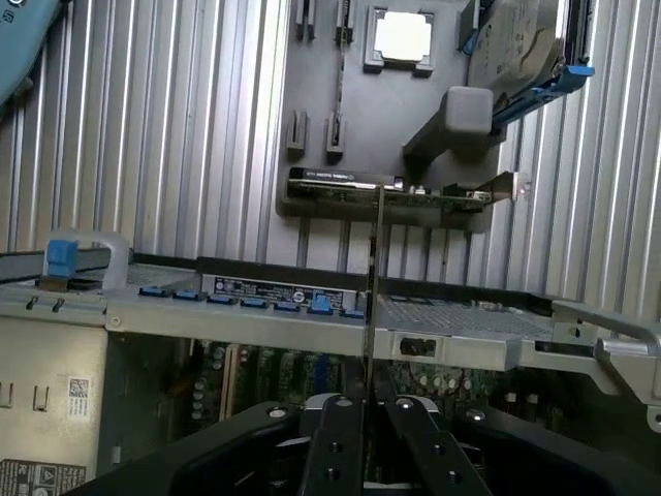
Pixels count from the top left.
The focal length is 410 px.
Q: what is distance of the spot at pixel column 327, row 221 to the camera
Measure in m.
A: Approximately 0.393m.
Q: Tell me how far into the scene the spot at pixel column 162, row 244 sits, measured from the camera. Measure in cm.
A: 38.8cm from the camera.
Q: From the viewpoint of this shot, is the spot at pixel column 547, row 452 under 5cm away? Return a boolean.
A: false
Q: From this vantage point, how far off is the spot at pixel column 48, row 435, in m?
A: Estimated at 0.227m.
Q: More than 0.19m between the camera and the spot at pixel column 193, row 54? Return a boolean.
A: true
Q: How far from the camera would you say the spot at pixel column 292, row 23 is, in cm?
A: About 38.0cm.
